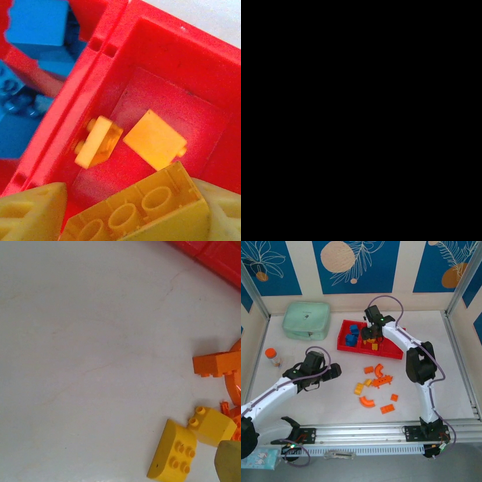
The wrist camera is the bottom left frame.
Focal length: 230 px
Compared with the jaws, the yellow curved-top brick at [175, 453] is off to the right.
